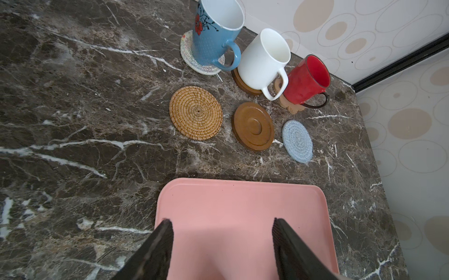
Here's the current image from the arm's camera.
To grasp the rattan coaster seen at 195,108, the gripper must open about 10.8cm.
Measured from the camera, the brown paw-shaped coaster seen at 293,108 is 44.0cm away.
Out of the blue handle and the brown disc coaster seen at 253,128, closest to the camera is the blue handle.
